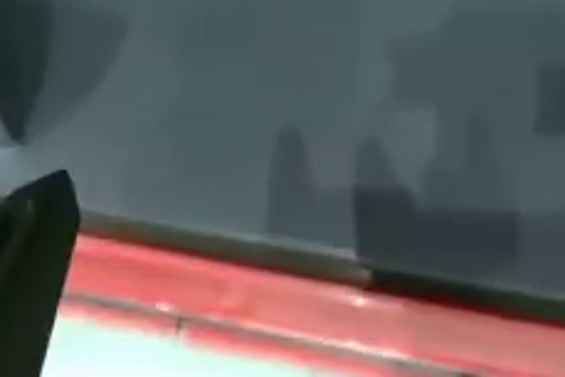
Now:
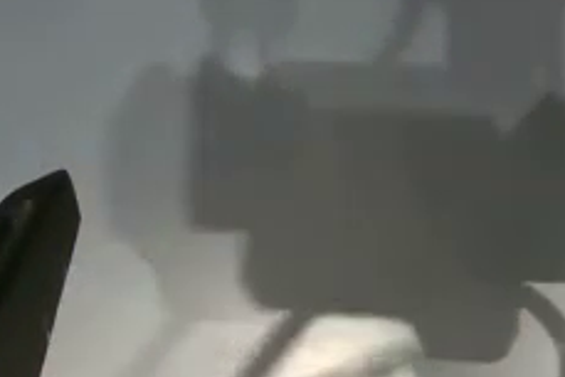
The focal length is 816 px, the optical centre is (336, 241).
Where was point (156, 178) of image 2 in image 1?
[473, 75]
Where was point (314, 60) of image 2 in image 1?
out of view
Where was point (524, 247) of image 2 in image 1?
out of view
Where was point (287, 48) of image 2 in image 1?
out of view
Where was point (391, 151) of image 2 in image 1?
out of view
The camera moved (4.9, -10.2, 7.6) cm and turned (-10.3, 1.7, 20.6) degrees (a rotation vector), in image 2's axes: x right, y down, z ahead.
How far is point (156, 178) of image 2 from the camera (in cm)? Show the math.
In image 1: (473, 75)
Lens distortion: small
Corrected for the turn = (473, 75) rotated by (10.3, -1.7, -20.6) degrees = (358, -118)
Parallax in y = -118 − 178 = -296 px
Pixels from centre = -118 − 241 = -359 px
Depth = (focal length × move down − pixels from centre × move ahead) / parallax = (816 × (-10.2) − (-359) × 7.6) / (-296) = (-8323.2 − (-2728.4)) / (-296) = -5594.8 / (-296) = 18.9 cm
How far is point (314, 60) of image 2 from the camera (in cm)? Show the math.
In image 1: out of view, so can't triangulate
Depth ≈ 18.3 cm
